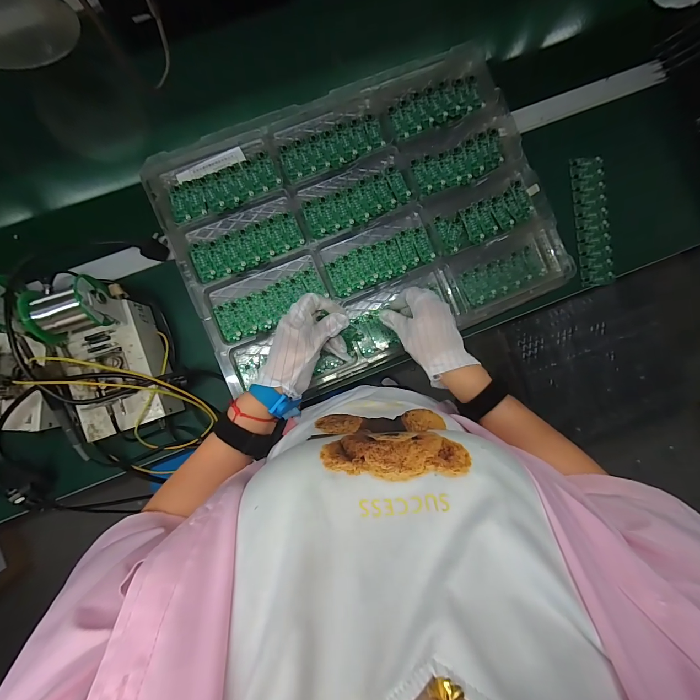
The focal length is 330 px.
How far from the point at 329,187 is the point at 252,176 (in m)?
0.117

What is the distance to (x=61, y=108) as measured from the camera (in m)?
0.634

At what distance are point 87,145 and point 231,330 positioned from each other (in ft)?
1.914

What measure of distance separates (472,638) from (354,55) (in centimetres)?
91.4

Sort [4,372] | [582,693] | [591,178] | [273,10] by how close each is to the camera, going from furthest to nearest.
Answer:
[273,10] → [591,178] → [4,372] → [582,693]

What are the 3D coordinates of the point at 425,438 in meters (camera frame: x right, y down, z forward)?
(0.053, 0.063, 0.232)

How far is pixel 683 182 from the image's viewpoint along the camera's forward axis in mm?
617

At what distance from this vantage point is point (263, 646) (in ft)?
0.460

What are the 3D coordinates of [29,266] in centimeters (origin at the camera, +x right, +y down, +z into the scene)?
(-43.8, -11.4, 44.8)

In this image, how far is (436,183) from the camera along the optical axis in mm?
513

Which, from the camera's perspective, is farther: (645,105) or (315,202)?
(645,105)

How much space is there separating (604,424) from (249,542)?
0.980 m

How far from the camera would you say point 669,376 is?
81.8cm

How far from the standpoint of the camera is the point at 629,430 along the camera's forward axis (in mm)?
836

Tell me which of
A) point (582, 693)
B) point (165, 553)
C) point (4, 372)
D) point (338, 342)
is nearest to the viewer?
point (582, 693)

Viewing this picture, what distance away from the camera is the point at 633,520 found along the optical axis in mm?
249

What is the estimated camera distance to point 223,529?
0.643ft

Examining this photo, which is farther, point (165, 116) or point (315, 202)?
point (165, 116)

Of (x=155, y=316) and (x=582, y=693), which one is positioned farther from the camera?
(x=155, y=316)

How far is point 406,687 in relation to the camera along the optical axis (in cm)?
13.3

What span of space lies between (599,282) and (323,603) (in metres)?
0.666

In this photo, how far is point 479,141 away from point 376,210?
200mm

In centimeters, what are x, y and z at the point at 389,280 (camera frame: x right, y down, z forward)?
(6.1, -10.7, 50.5)
